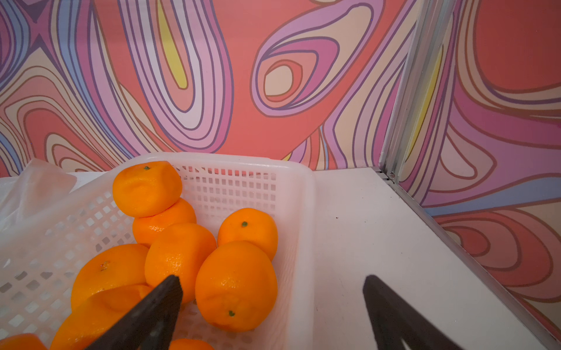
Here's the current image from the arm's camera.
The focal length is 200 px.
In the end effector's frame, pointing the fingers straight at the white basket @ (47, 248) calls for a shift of 19.6 cm to the left and 4.2 cm down.
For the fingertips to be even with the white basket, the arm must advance 6.2 cm.
